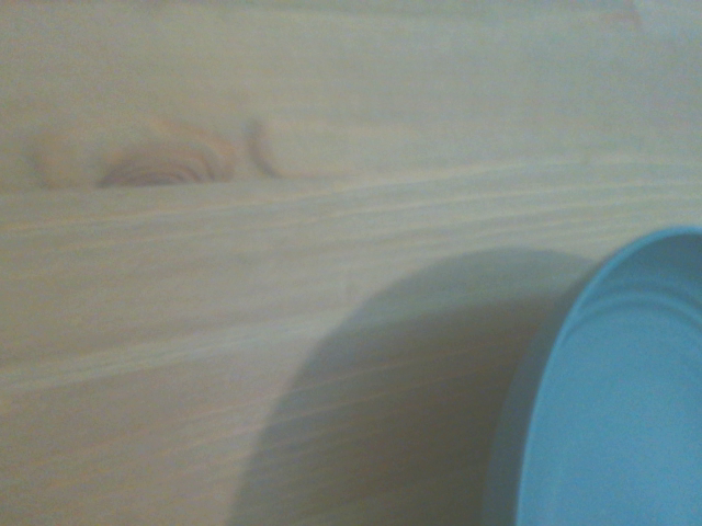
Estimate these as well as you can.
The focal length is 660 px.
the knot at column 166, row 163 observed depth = 173 mm
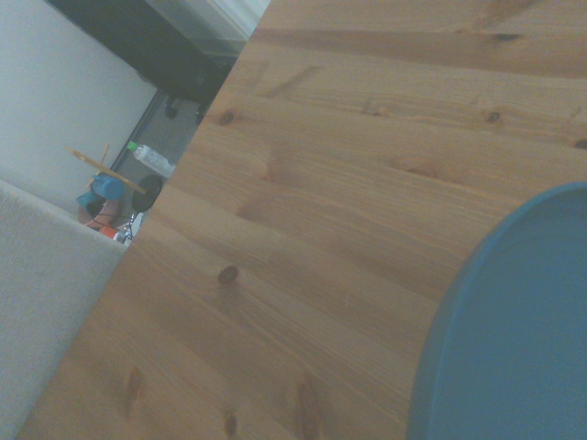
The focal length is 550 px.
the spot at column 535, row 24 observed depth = 453 mm
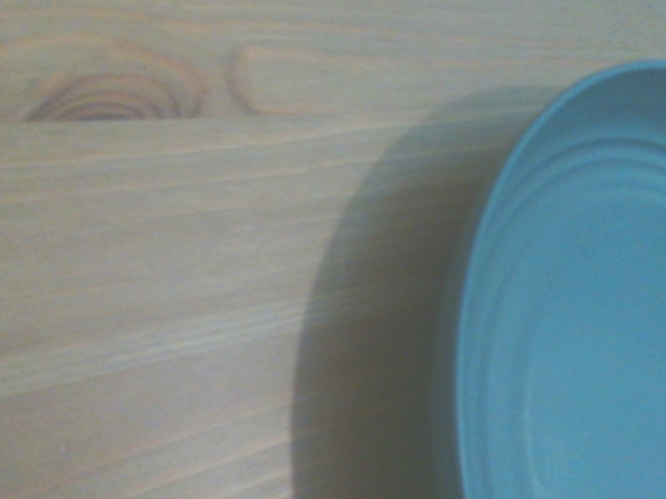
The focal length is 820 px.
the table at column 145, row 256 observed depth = 153 mm
